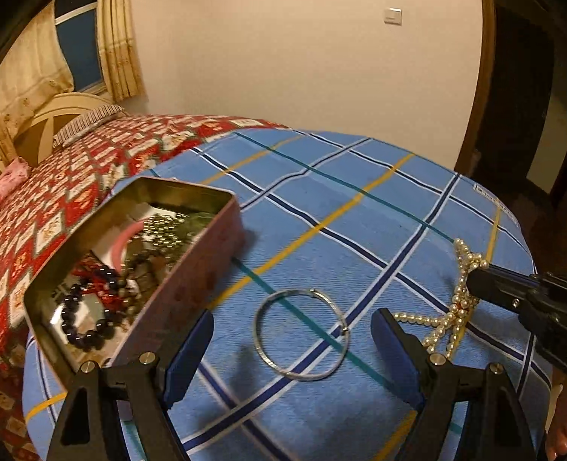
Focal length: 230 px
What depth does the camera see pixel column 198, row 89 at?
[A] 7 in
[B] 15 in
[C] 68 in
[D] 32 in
[C] 68 in
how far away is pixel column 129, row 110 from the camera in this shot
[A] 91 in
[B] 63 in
[B] 63 in
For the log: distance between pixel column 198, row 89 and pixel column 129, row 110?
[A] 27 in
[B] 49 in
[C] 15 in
[A] 27 in
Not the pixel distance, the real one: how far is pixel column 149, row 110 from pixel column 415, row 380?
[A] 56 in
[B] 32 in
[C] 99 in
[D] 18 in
[C] 99 in
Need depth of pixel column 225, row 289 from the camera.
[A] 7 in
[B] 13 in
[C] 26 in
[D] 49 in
[A] 7 in
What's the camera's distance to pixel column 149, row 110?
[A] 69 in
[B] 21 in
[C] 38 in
[A] 69 in
